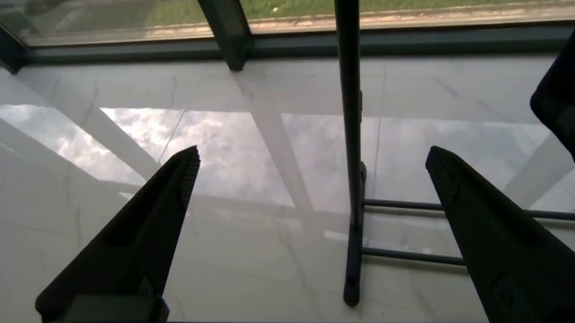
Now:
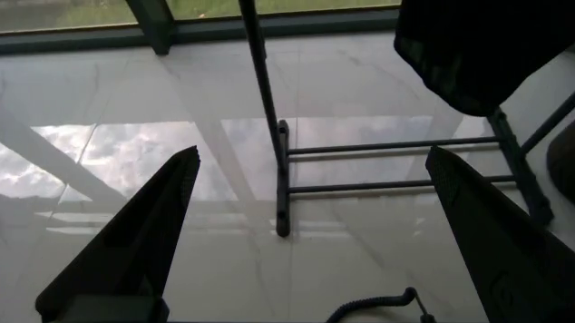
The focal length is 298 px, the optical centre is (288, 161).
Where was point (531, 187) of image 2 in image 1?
out of view
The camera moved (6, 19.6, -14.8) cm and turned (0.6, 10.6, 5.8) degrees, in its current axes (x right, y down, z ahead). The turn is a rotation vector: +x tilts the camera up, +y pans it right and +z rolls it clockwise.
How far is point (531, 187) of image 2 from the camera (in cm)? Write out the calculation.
Match in image 1: out of view, so can't triangulate
Depth by eye ≈ 80.1 cm
